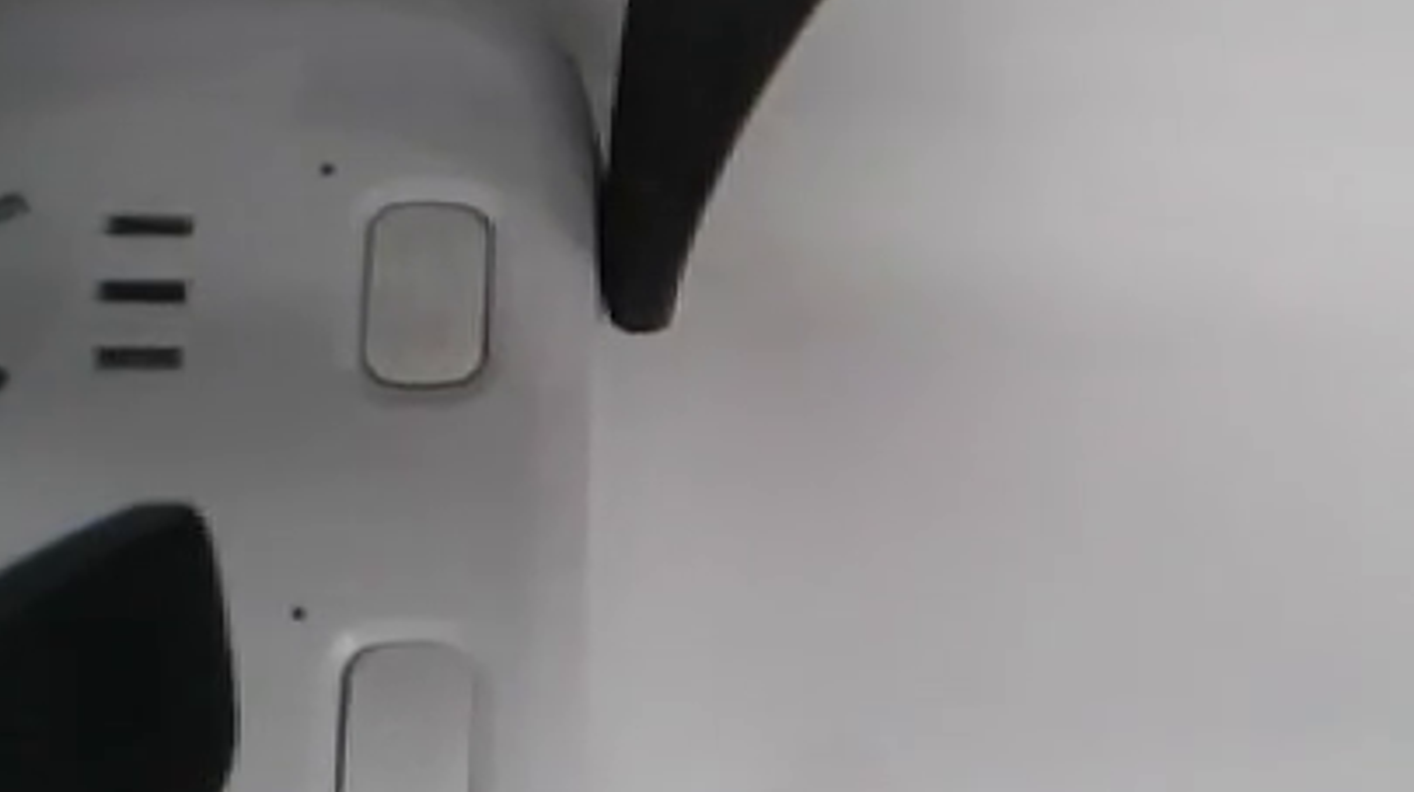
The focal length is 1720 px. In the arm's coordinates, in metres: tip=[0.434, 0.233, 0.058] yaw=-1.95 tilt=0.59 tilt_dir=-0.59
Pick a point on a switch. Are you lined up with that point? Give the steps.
Switch: at (406, 696)
Going straight down, the gripper lands at: (817, 681)
Offset right in the image: about -0.040 m
Offset up in the image: about -0.001 m
Image right, in the arm's axes = (cos(yaw), sin(yaw)) = (cos(-1.95), sin(-1.95)) = (-0.370, -0.929)
Image up, in the arm's axes = (-sin(yaw), cos(yaw)) = (0.929, -0.370)
Move = offset right * image right + offset up * image up = -0.040 * (-0.370, -0.929) + (-0.001) * (0.929, -0.370) = (0.014, 0.038) m
New position = tip + move = (0.434, 0.233) + (0.014, 0.038) = (0.448, 0.271) m
Length of the move = sqrt(0.014^2 + 0.038^2) = 0.040 m
Lined up (within 0.02 m)? 0.040 >= 0.02, so no
